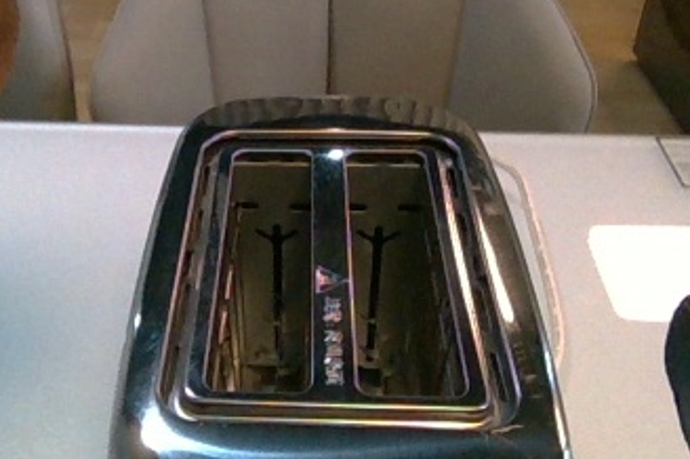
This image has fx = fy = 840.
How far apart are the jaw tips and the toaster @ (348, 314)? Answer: About 20.6cm from the toaster @ (348, 314).
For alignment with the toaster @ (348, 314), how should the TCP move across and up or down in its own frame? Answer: Move 2.6cm to the right and 13.7cm down.
